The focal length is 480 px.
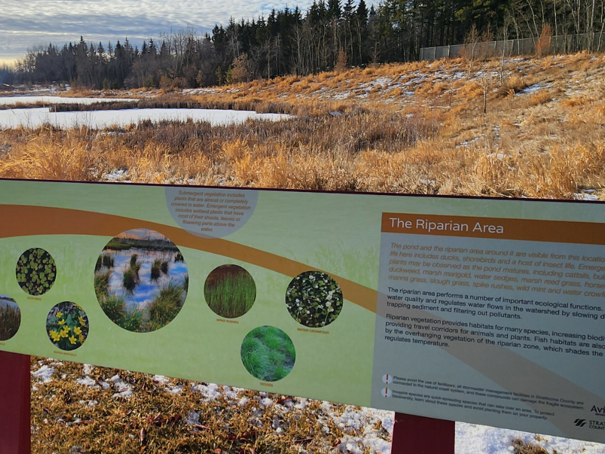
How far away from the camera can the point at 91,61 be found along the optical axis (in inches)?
1586

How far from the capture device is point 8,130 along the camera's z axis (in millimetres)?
13800

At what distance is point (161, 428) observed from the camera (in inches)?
98.9

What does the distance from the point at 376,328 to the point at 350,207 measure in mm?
402

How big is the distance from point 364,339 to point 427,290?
0.82 feet

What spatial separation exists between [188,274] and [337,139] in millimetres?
9740

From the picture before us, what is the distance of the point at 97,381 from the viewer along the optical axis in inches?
115

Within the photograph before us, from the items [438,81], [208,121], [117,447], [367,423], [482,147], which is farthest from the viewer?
[438,81]

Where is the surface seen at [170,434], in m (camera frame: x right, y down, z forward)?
(-0.71, 1.11, 2.48)

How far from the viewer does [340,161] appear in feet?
25.1

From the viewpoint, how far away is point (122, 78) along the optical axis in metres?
39.4

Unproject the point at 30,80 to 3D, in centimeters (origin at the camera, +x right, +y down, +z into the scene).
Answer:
(-2218, -1202, 3582)

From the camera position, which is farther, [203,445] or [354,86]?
[354,86]

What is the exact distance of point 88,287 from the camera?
1.77 metres

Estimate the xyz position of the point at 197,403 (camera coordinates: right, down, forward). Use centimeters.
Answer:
(-63, 105, 279)

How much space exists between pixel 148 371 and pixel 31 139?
9346mm

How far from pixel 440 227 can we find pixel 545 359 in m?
0.48

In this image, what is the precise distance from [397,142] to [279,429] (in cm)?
934

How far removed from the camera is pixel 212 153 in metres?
9.53

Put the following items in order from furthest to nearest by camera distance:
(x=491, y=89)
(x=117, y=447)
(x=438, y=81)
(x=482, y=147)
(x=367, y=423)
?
(x=438, y=81), (x=491, y=89), (x=482, y=147), (x=367, y=423), (x=117, y=447)

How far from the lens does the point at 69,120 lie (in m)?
13.8

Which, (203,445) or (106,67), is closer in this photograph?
(203,445)
